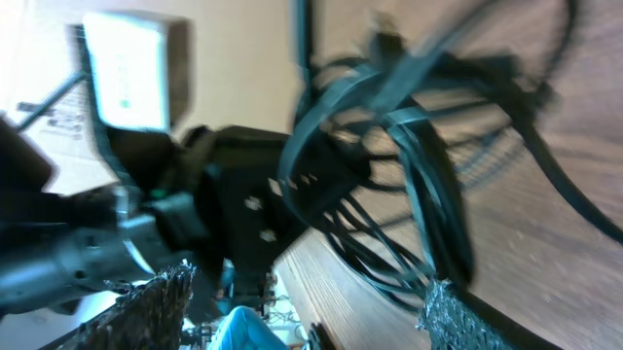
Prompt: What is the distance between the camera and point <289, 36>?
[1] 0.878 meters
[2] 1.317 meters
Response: 1

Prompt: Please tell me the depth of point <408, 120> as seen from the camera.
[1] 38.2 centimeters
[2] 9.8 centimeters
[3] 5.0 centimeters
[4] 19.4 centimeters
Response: 2

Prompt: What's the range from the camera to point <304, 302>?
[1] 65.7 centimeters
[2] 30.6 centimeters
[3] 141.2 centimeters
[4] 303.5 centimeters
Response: 1

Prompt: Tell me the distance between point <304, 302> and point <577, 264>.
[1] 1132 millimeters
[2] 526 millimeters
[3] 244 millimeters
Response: 2

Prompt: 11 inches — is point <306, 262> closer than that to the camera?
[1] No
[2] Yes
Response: 1

